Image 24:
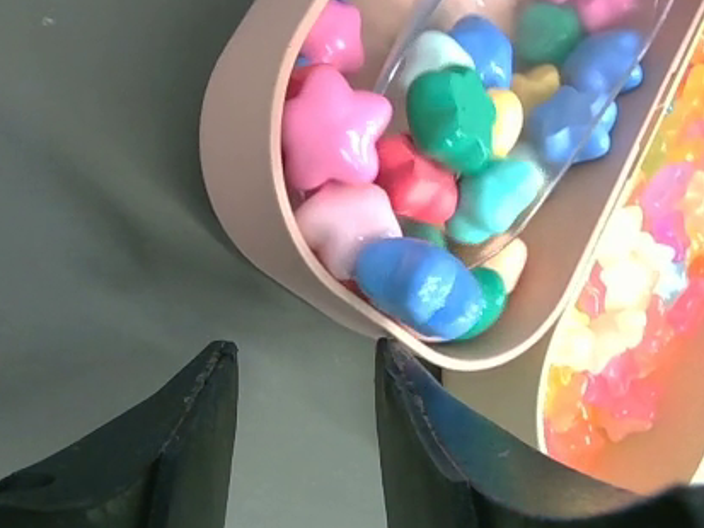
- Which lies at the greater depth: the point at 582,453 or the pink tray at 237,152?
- the point at 582,453
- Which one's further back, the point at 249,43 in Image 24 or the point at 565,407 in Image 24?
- the point at 565,407 in Image 24
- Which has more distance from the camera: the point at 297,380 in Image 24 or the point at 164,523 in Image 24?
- the point at 297,380 in Image 24
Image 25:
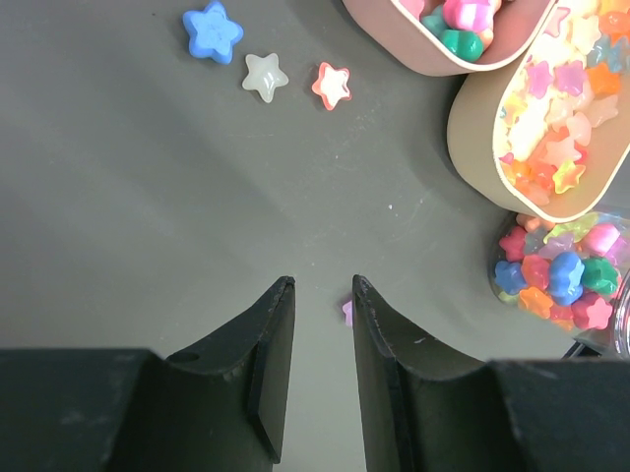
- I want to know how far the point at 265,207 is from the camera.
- 19.7 cm
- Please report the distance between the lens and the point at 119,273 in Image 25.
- 18.0 cm
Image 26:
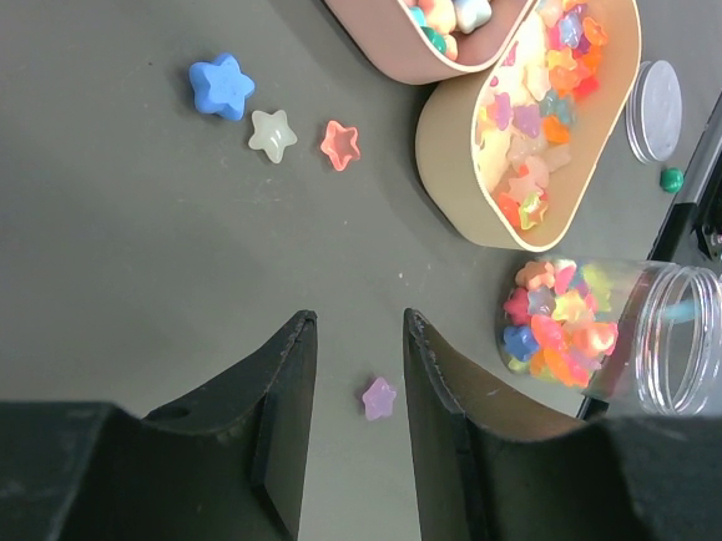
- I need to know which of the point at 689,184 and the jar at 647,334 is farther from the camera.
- the point at 689,184
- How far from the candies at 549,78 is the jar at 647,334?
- 16.9 cm
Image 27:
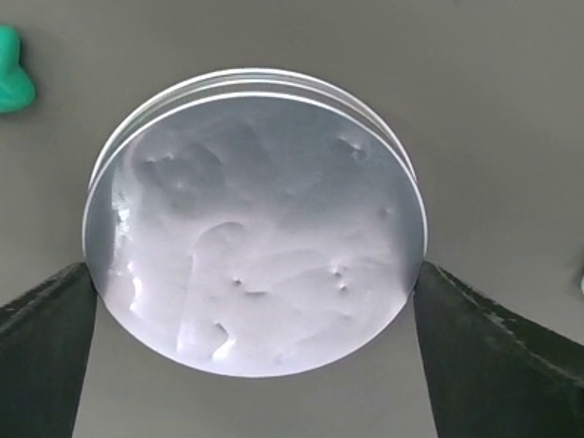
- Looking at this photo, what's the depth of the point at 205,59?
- 12.6 cm
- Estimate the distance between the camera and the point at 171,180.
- 12.5 cm
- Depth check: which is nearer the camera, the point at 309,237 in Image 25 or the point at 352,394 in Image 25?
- the point at 309,237 in Image 25
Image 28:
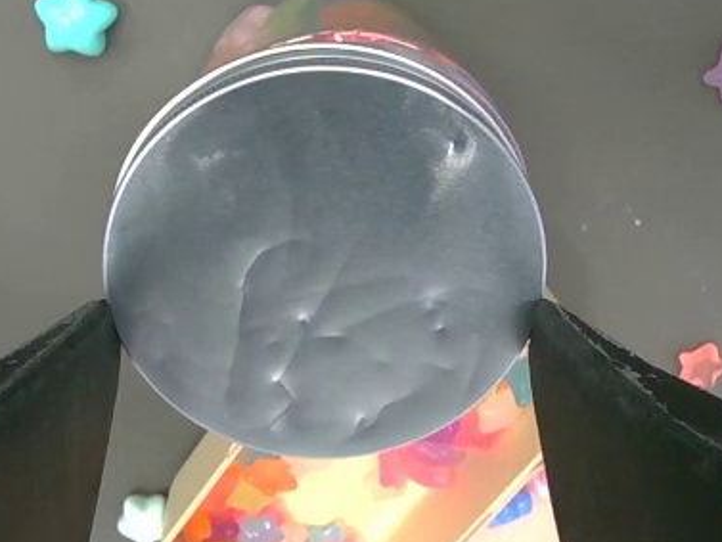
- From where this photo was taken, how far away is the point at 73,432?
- 12.0 cm
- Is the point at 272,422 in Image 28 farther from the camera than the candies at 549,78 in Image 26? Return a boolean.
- false
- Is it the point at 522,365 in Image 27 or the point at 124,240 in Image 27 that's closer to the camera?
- the point at 522,365 in Image 27
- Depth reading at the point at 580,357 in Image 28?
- 12.0 cm
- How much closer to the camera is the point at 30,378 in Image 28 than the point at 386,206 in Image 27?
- 2.9 cm
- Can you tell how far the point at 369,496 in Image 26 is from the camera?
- 25.7 cm
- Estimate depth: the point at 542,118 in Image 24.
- 17.6 cm
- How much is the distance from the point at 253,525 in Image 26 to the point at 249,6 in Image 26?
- 19.0 cm
